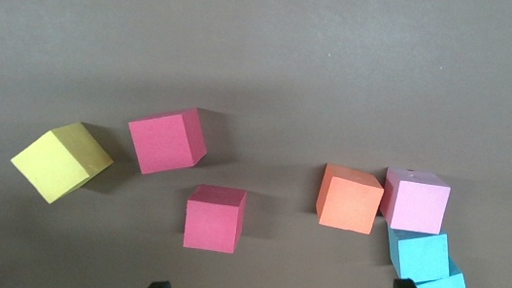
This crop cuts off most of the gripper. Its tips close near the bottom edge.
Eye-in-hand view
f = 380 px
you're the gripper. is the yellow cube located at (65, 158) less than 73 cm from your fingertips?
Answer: yes
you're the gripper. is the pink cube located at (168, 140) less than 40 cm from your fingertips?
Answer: yes
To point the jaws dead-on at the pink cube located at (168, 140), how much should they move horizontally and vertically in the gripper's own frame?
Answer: 13.9 cm left, 3.8 cm up
